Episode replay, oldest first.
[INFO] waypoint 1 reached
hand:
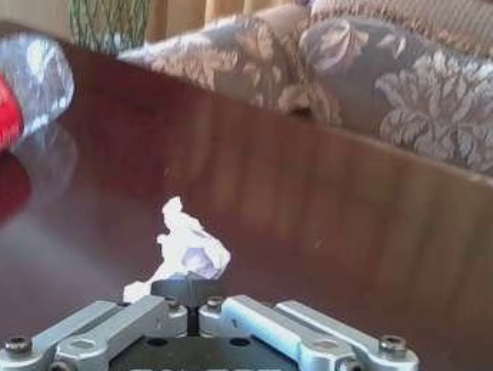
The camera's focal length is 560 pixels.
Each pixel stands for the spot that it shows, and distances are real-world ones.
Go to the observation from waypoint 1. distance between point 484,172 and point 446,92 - 19 cm.
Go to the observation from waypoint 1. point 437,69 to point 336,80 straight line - 22 cm.
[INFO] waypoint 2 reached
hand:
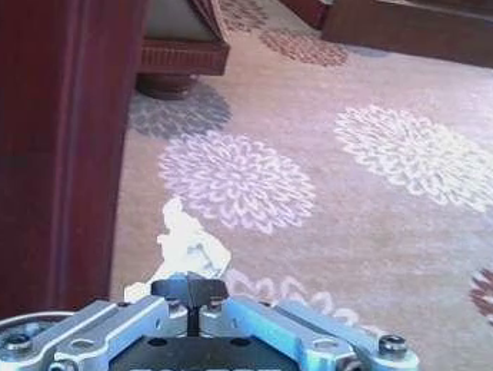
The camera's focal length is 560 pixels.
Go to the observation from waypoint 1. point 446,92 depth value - 127 cm.
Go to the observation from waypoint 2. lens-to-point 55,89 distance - 48 cm.
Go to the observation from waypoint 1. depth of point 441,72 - 128 cm.
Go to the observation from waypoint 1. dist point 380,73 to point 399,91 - 6 cm.
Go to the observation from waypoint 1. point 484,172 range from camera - 124 cm.
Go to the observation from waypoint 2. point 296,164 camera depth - 125 cm.
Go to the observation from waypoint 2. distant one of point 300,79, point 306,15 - Point 306,15.
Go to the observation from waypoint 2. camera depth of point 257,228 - 103 cm.
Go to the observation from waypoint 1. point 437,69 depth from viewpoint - 128 cm.
